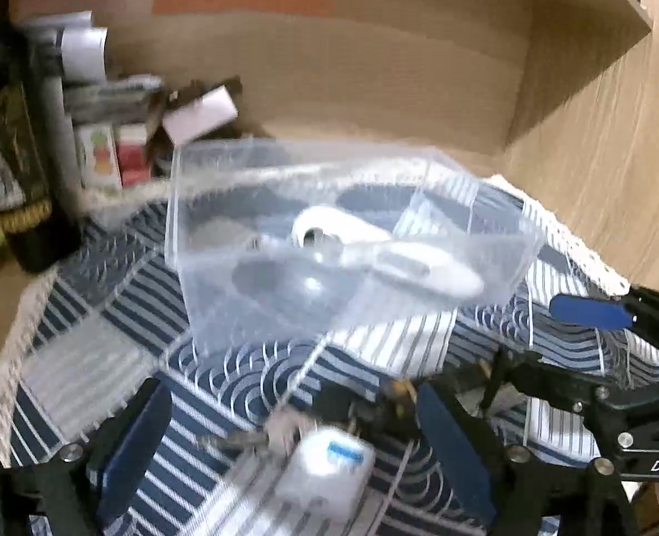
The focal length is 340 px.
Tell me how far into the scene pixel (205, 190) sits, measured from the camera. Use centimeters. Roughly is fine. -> 30cm
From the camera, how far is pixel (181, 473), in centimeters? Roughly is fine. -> 13cm
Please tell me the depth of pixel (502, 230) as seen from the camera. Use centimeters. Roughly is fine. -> 26cm
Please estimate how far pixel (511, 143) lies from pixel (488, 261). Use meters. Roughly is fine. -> 0.38m
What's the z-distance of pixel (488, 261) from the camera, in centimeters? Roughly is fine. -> 22cm
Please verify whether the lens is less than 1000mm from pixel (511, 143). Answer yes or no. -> yes
